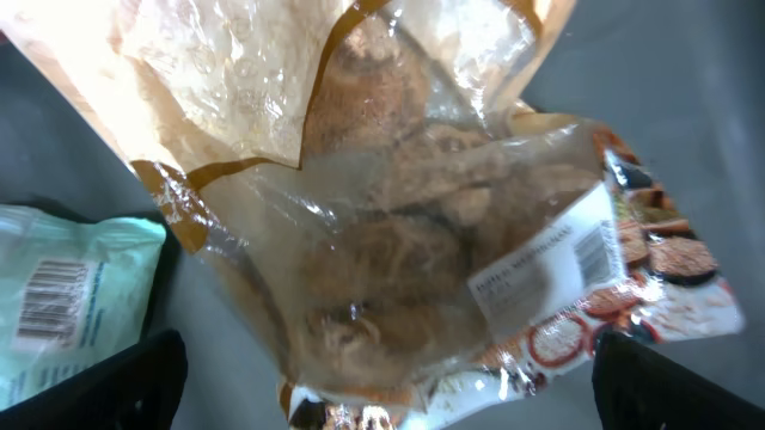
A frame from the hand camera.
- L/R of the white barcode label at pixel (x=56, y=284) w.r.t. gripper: left
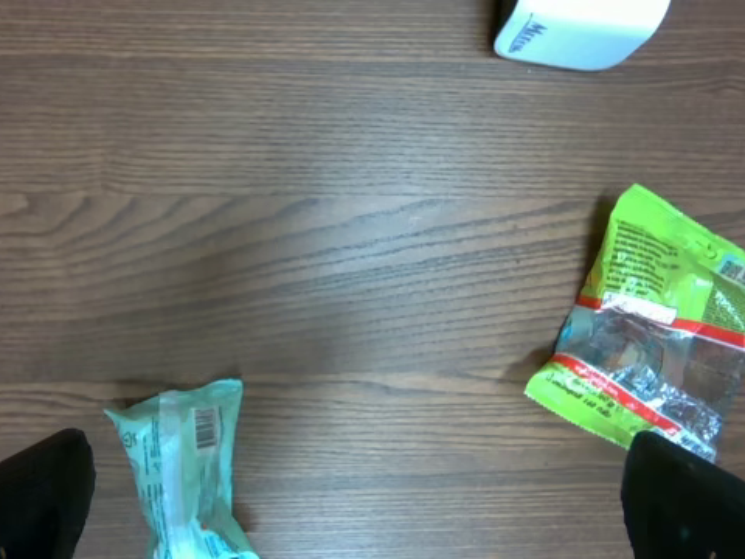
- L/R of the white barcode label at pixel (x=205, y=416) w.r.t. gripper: left
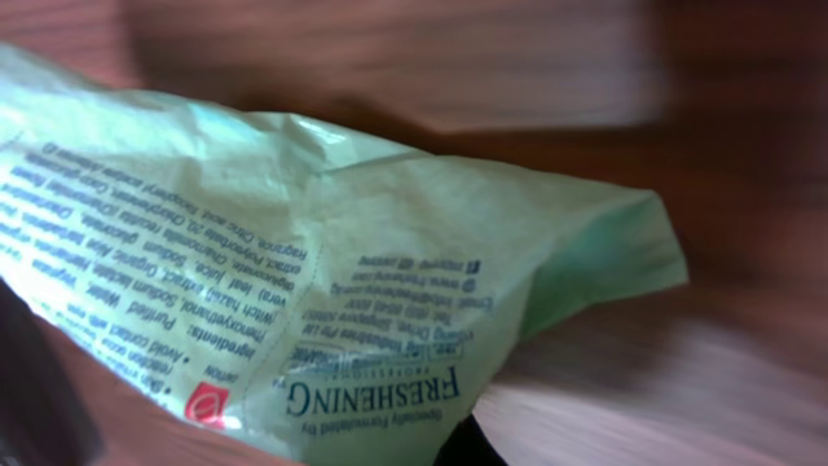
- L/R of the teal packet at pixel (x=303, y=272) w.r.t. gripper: left
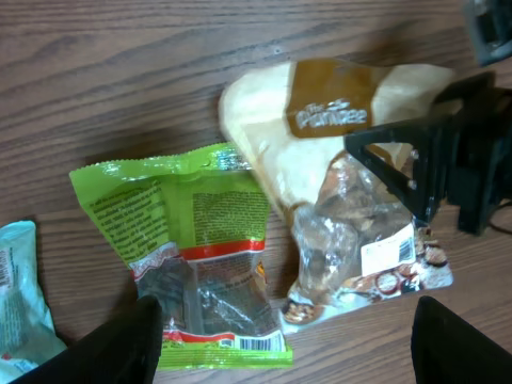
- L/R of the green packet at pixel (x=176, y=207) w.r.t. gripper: left
